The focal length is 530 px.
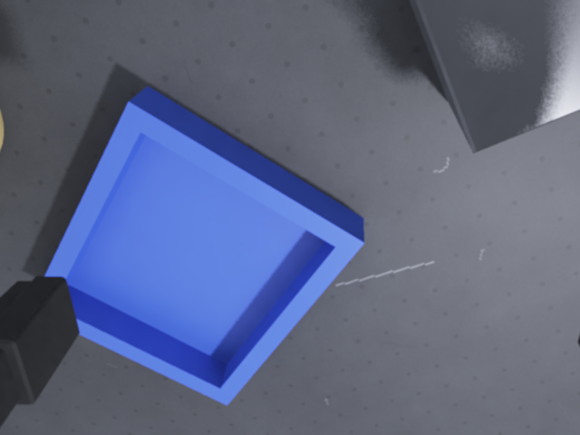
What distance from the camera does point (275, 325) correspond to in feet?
0.64

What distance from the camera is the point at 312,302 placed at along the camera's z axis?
18.8cm

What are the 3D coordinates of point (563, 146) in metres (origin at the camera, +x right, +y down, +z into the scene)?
(0.088, -0.023, 0.167)

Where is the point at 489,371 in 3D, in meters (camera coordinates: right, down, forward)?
(0.083, 0.064, 0.217)

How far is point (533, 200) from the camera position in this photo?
0.582 feet

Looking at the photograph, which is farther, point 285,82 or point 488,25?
point 285,82

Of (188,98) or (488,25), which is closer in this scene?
(488,25)

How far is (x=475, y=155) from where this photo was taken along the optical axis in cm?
17.2

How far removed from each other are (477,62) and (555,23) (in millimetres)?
18

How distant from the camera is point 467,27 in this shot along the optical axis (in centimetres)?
11.4

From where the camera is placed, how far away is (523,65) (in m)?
0.12

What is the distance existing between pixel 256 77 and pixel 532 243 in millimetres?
112

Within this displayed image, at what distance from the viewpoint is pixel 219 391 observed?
0.21 meters

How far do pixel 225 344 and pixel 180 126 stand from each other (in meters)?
0.10

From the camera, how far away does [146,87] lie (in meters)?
0.17

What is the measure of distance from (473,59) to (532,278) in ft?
0.35
